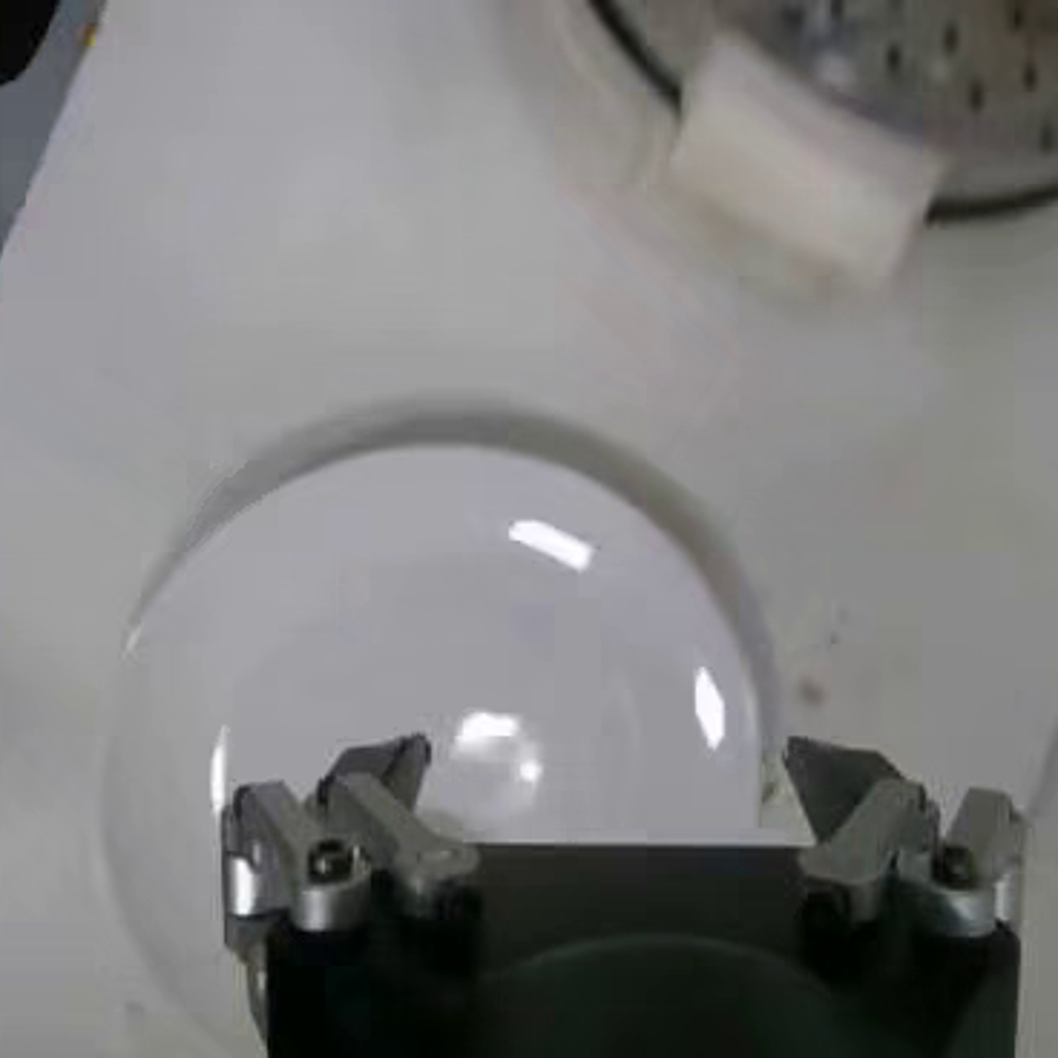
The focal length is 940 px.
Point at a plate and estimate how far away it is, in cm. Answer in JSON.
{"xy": [444, 593], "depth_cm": 44.8}
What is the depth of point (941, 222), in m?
0.478
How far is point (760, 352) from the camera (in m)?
0.473
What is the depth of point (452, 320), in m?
0.446
